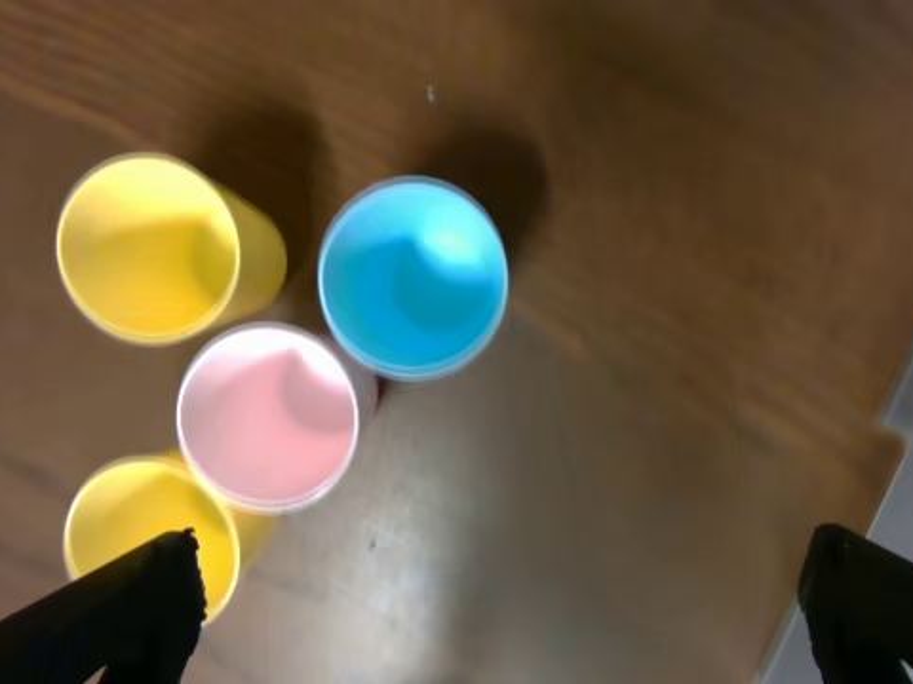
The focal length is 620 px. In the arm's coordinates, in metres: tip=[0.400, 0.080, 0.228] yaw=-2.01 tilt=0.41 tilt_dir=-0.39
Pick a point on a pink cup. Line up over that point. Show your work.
Pink cup: pixel (276, 405)
Where the gripper would land: (494, 384)
Offset right in the picture ≈ -0.108 m
Offset up in the picture ≈ -0.009 m
Picture right, in the arm's axes = (cos(yaw), sin(yaw)) = (cos(-2.01), sin(-2.01)) = (-0.425, -0.905)
Picture up, in the arm's axes = (-sin(yaw), cos(yaw)) = (0.905, -0.425)
Move = offset right × picture right + offset up × picture up = -0.108 × (-0.425, -0.905) + (-0.009) × (0.905, -0.425) = (0.038, 0.102) m
New position = tip + move = (0.400, 0.080) + (0.038, 0.102) = (0.438, 0.182) m
Distance to move = √(0.038² + 0.102²) = 0.109 m
Lined up already (within 0.02 m)? 0.109 ≥ 0.02, so no
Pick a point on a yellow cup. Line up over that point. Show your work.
Yellow cup: pixel (170, 247)
Where the gripper would land: (494, 384)
Offset right in the picture ≈ -0.167 m
Offset up in the picture ≈ 0.069 m
Picture right, in the arm's axes = (cos(yaw), sin(yaw)) = (cos(-2.01), sin(-2.01)) = (-0.425, -0.905)
Picture up, in the arm's axes = (-sin(yaw), cos(yaw)) = (0.905, -0.425)
Move = offset right × picture right + offset up × picture up = -0.167 × (-0.425, -0.905) + 0.069 × (0.905, -0.425) = (0.133, 0.122) m
New position = tip + move = (0.400, 0.080) + (0.133, 0.122) = (0.533, 0.202) m
Distance to move = √(0.133² + 0.122²) = 0.180 m
Lined up already (within 0.02 m)? 0.180 ≥ 0.02, so no
